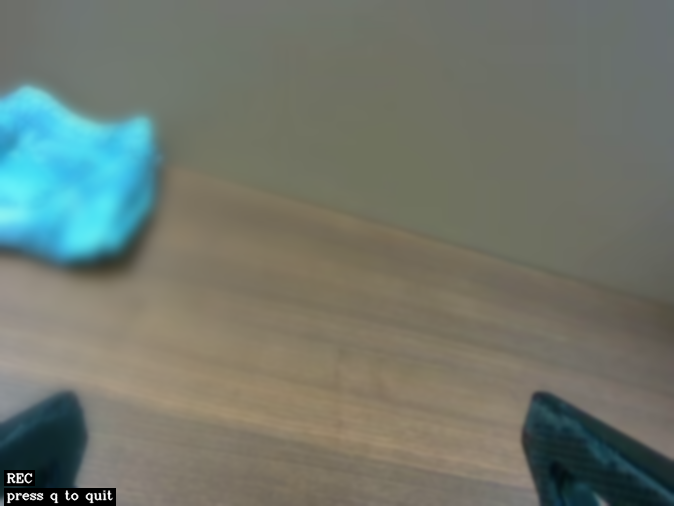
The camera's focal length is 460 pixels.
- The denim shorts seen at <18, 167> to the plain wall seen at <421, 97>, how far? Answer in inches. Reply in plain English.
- About 17.3 inches.
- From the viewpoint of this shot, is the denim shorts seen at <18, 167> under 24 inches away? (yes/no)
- Yes
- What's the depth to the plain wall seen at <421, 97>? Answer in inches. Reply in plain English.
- Roughly 21.6 inches from the viewpoint.
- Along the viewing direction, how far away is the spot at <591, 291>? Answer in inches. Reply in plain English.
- Roughly 26.8 inches from the viewpoint.
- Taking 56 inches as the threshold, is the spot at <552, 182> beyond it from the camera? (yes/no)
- No
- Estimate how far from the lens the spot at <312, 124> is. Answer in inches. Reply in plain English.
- I'd say 22.1 inches.
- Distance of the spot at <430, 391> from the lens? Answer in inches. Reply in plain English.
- Its depth is about 15.0 inches.
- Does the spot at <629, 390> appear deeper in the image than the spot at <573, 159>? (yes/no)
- No
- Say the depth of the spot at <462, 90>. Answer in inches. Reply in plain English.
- Close to 21.5 inches.
